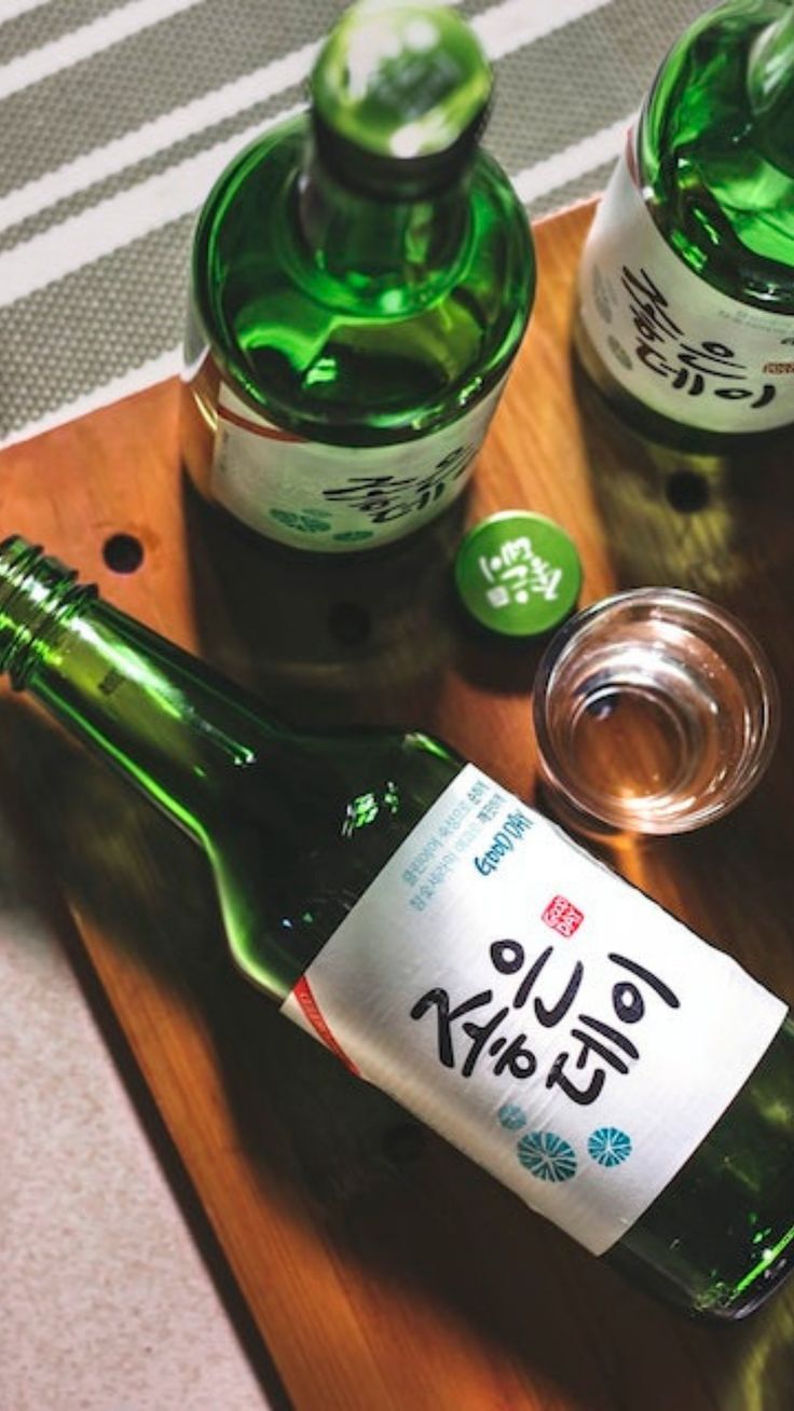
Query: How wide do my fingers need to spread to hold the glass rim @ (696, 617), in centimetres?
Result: About 5.2 cm, judging by the image.
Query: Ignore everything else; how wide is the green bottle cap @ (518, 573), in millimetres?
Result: It measures about 27 mm.
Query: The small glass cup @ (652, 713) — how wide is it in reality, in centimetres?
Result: It's about 5.3 cm across.
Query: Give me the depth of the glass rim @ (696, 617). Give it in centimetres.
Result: Estimated at 57.6 cm.
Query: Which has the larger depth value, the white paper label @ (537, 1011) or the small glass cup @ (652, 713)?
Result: The small glass cup is the farther one.
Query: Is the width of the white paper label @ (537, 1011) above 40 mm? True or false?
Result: True
